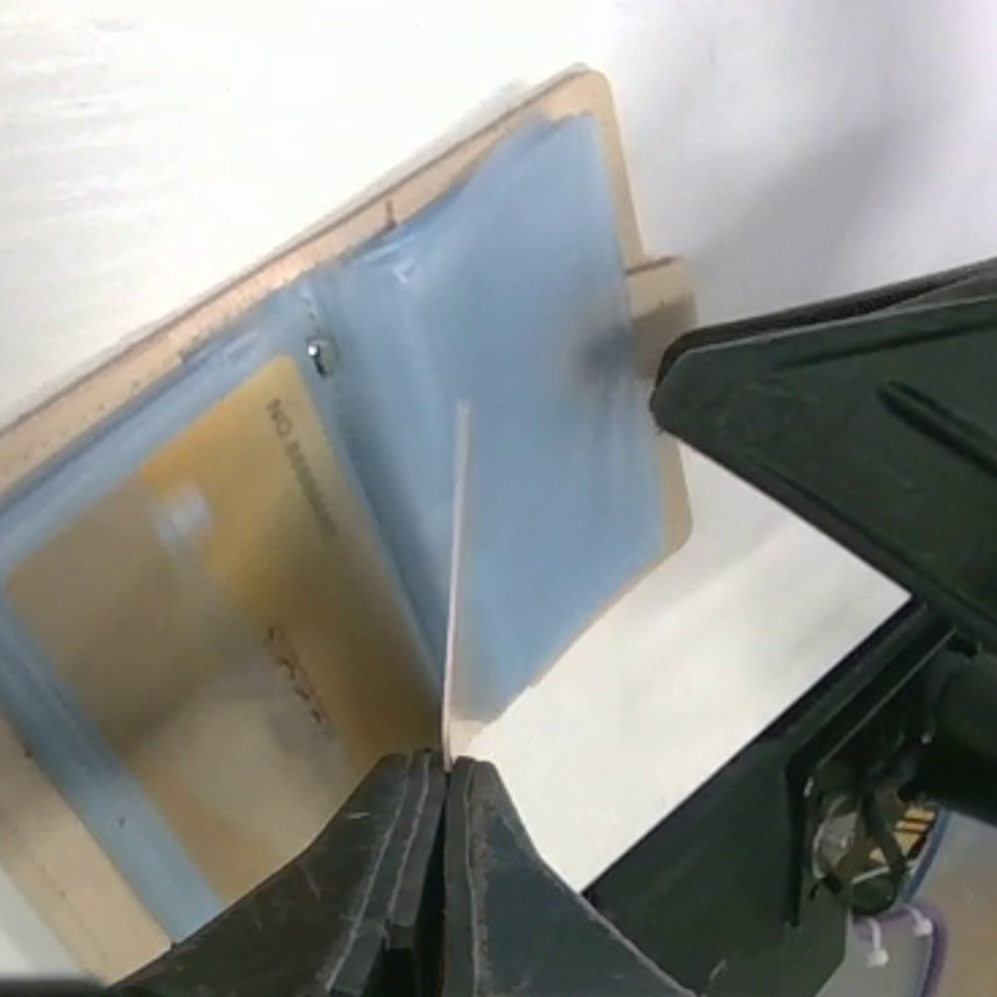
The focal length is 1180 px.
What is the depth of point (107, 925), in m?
0.181
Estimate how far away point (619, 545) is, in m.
0.249
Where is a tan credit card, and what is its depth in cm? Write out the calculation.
Position in the image: (209, 610)
Endpoints: (107, 735), (374, 541)
Apparent span = sqrt((374 - 107)**2 + (735 - 541)**2) = 330 px
True span ~ 5.3 cm
Distance from the camera = focal length * true span / apparent span = 1180 * 5.3 / 330 = 19.0 cm
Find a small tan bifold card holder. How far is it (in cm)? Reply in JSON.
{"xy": [136, 621], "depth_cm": 16.4}
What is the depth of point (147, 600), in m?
0.165
